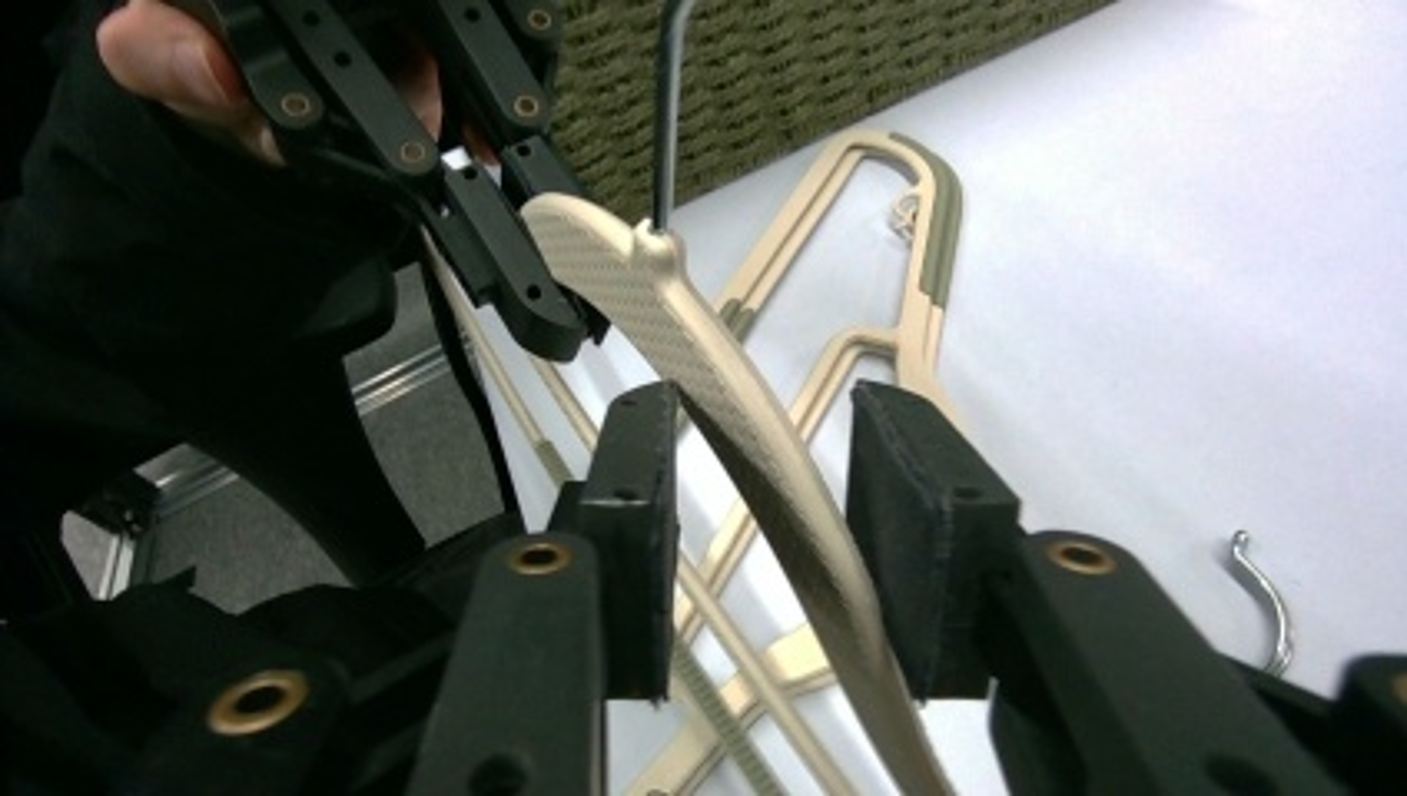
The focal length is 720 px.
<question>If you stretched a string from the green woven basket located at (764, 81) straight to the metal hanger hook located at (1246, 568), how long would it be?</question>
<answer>28.4cm</answer>
